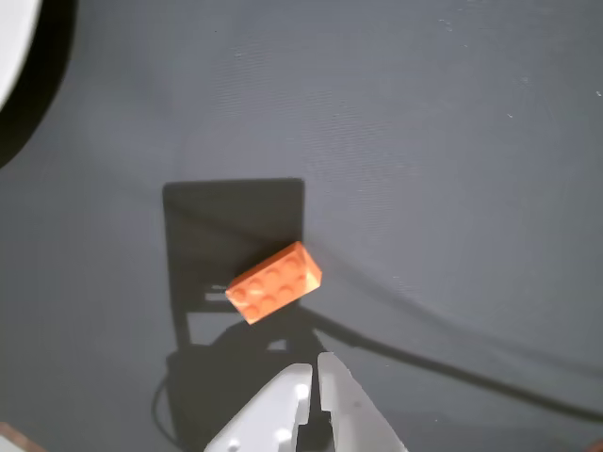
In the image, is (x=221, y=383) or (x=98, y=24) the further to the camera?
(x=221, y=383)

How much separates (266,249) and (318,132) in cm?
4.3

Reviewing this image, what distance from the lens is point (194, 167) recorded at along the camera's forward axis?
114 millimetres

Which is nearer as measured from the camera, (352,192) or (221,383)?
(352,192)

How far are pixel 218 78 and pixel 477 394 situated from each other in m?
0.14

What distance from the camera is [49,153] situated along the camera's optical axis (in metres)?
0.12

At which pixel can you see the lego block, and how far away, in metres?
[274, 281], 0.108 metres

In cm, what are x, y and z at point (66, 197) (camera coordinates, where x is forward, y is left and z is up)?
(12.7, 8.1, 1.9)

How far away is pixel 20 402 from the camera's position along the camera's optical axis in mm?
169

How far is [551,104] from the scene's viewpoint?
88mm

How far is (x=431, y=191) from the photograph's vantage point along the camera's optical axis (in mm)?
101

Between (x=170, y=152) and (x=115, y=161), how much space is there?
0.072 ft

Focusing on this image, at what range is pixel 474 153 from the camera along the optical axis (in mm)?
95

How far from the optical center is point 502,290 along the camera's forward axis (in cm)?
10.5

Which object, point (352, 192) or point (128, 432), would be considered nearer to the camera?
point (352, 192)

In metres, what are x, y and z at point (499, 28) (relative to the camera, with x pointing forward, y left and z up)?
(0.086, -0.060, 0.058)

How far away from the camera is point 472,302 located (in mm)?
108

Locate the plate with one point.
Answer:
(14, 52)
